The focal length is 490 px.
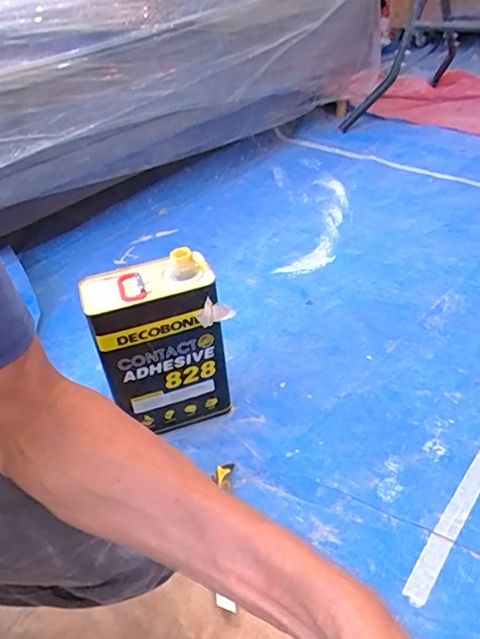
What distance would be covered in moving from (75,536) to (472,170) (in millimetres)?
1503

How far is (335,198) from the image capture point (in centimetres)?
131.8

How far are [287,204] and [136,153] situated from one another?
16.35 inches

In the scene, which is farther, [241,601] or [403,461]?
[403,461]

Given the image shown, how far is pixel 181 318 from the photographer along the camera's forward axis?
61.7 centimetres

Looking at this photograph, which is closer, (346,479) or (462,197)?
(346,479)

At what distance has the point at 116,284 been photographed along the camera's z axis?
625 millimetres

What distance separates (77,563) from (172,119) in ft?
3.400

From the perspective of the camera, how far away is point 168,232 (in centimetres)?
122.7

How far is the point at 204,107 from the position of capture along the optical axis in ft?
4.006

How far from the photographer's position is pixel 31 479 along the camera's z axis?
31.1cm

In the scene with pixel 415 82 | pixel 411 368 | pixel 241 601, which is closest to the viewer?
pixel 241 601

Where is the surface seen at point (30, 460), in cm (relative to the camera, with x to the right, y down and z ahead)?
(-13.3, 9.0, 31.0)

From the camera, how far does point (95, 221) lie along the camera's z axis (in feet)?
4.010

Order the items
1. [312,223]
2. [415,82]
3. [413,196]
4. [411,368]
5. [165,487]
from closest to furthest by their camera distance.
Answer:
[165,487], [411,368], [312,223], [413,196], [415,82]

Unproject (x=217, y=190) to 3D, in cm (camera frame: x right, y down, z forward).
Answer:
(-6.3, -37.1, 140.6)

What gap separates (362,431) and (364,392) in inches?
3.29

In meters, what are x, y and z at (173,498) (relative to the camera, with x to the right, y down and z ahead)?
(-0.039, 0.103, 0.283)

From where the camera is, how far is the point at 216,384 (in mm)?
705

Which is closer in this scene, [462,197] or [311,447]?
[311,447]

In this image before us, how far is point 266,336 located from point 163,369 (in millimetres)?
269

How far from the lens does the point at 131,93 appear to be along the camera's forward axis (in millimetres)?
1068

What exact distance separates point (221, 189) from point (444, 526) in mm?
1089
